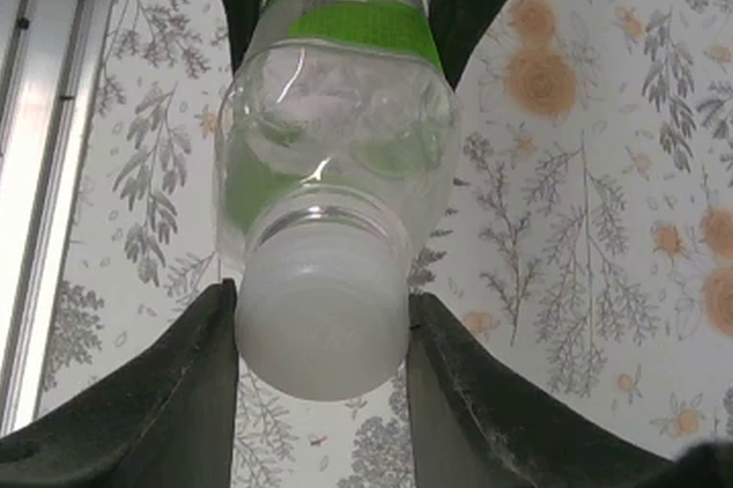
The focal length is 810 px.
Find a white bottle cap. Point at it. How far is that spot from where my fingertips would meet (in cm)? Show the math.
Where the fingertips would meet: at (325, 310), depth ≈ 14.9 cm
White bottle cap: at (319, 311), depth ≈ 13.9 cm
Ahead = object depth − fingertip depth = 13.9 − 14.9 = -1.0 cm
Right of the fingertips ≈ -0.1 cm
Down from the fingertips ≈ -0.1 cm
Total distance = √(ahead² + right² + down²) = √((-1.0)² + (-0.1)² + (-0.1)²) = 1.0 cm
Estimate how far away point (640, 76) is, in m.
0.50
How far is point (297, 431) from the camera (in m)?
0.41
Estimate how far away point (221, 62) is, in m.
0.45
